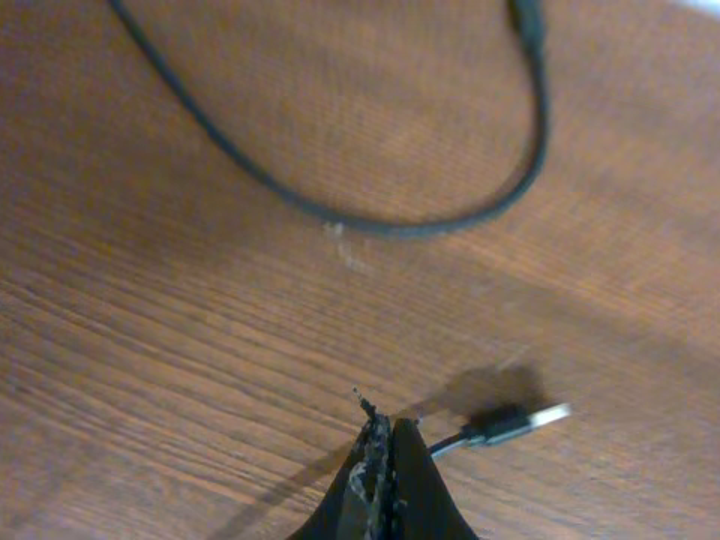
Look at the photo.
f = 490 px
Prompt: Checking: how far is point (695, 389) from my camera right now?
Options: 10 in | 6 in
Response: 6 in

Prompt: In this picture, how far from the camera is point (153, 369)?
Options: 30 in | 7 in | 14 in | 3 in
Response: 7 in

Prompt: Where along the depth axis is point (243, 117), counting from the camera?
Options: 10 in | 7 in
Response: 7 in

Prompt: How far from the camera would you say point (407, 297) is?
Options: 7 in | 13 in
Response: 7 in

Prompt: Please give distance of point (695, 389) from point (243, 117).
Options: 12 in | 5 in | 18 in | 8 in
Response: 8 in

